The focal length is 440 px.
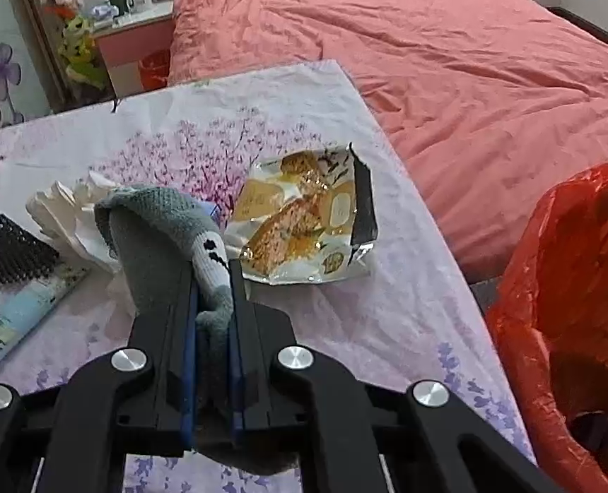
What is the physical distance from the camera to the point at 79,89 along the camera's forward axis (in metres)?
2.000

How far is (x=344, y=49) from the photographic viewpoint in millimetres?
1137

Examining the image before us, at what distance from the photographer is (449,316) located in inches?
9.28

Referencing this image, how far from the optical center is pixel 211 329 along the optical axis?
3.95 inches

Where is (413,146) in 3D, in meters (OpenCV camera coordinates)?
(0.203, -0.173, 0.765)

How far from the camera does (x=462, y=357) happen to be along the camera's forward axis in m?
0.218

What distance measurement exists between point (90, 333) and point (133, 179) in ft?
0.527

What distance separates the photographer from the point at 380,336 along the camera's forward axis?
0.767 feet

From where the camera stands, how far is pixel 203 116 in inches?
16.54

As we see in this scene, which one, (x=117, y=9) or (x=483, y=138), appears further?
(x=117, y=9)

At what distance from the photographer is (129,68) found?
1828 millimetres

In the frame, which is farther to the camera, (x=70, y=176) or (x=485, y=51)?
(x=485, y=51)

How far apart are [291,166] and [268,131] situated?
9.0cm

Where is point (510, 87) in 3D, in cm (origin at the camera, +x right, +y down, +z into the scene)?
(51.0, -34.6, 91.3)

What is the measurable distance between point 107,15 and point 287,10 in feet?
3.072

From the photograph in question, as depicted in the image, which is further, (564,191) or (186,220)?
(564,191)

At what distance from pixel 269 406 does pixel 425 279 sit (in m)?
0.198

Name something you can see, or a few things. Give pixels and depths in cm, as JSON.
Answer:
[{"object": "grey glove", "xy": [160, 251], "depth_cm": 12.5}, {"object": "snack wrapper", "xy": [306, 229], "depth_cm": 27.7}]
